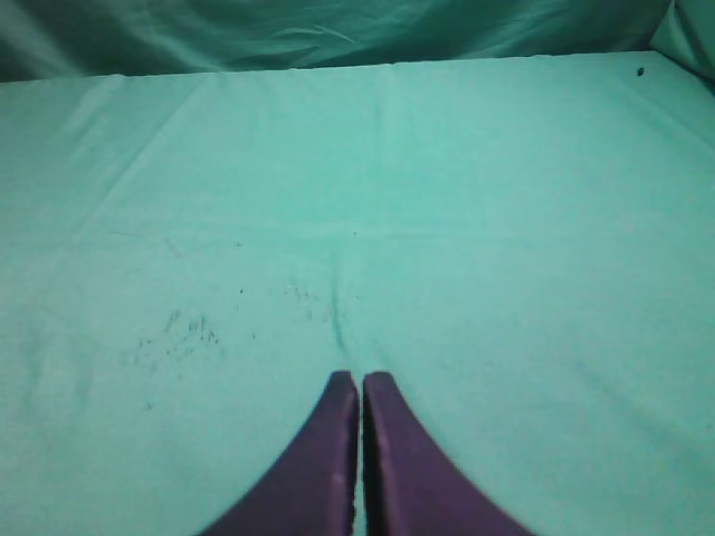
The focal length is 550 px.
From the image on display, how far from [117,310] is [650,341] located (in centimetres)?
31.8

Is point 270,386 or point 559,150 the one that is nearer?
point 270,386

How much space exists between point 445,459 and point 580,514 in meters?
0.184

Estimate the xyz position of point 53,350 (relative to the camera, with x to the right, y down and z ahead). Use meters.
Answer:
(-0.184, 0.061, 0.332)

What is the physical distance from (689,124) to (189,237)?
0.437 meters

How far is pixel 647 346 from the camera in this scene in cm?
29.6

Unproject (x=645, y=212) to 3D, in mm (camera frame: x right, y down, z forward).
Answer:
(202, -25, 391)

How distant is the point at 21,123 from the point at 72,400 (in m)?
0.466

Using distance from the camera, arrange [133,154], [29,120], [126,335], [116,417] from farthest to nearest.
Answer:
1. [29,120]
2. [133,154]
3. [126,335]
4. [116,417]

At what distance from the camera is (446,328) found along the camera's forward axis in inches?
12.52

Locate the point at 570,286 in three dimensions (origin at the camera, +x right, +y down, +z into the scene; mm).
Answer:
(129, 23, 338)

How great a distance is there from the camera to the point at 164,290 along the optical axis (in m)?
0.367

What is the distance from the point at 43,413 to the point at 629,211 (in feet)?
1.284

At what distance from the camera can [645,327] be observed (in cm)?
30.7

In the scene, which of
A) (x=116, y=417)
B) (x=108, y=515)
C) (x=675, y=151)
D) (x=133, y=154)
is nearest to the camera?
(x=108, y=515)

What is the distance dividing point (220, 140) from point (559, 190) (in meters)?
0.322

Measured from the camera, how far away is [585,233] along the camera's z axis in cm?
37.8

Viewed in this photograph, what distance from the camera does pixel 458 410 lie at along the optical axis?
27.4cm

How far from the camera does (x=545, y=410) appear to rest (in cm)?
27.0

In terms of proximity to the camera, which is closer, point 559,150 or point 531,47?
point 559,150

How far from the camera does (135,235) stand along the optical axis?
0.424 metres

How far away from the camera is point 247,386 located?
0.972ft

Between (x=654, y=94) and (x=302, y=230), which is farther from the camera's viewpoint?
(x=654, y=94)
